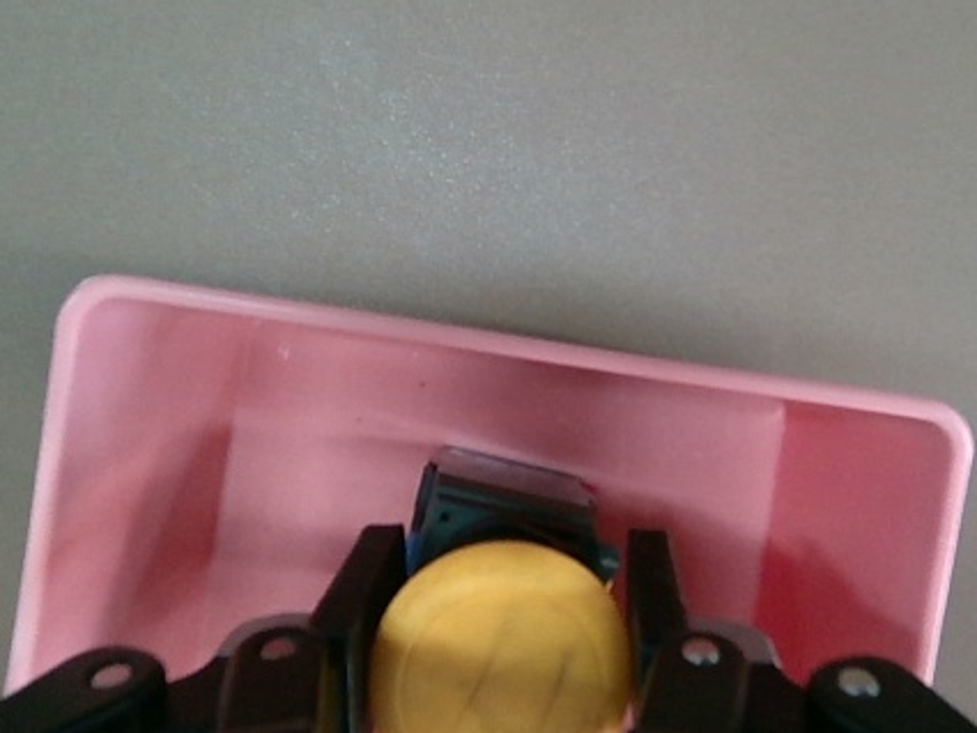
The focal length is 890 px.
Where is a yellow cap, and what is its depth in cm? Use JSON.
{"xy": [497, 685], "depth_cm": 12.5}
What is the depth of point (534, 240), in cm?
20.8
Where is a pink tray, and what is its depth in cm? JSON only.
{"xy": [228, 433], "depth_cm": 20.0}
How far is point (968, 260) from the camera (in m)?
0.217
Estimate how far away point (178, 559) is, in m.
0.181
